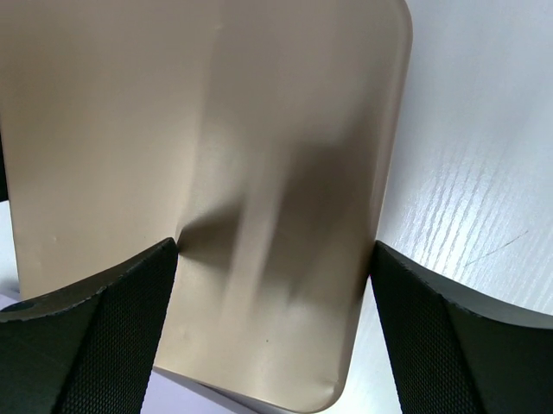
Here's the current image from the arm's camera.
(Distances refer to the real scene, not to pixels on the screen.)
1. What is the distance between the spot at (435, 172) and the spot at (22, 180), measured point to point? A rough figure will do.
The distance is about 0.21 m.
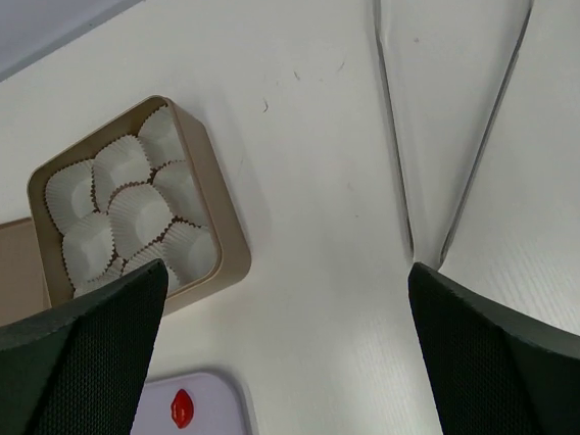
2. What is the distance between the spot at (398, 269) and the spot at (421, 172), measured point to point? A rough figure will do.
The distance is about 0.08 m.
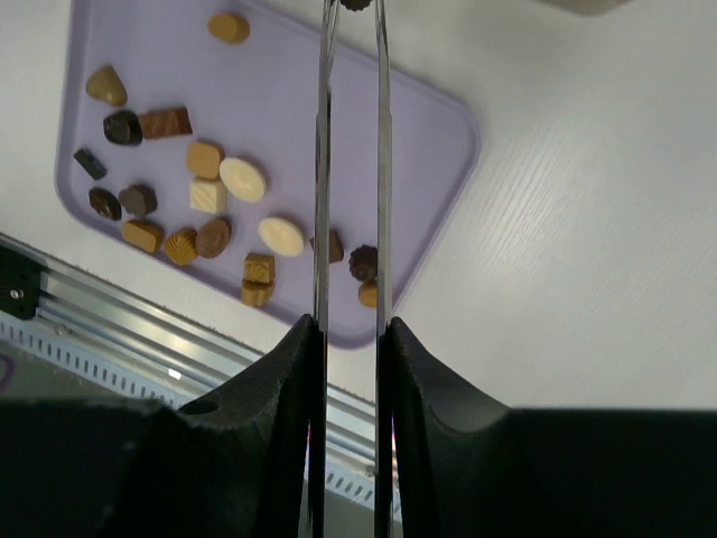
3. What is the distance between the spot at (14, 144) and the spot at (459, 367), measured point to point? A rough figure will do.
The distance is about 0.43 m.
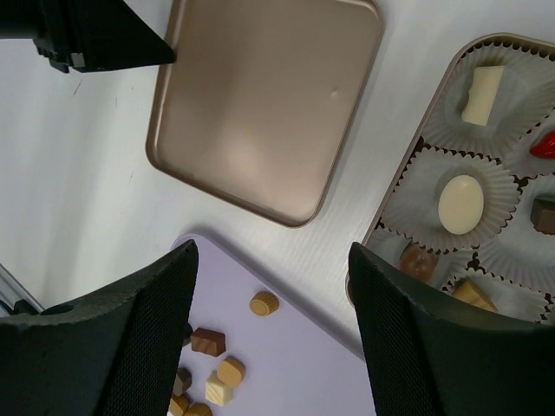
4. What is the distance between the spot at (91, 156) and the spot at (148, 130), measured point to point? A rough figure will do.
The distance is about 0.10 m.
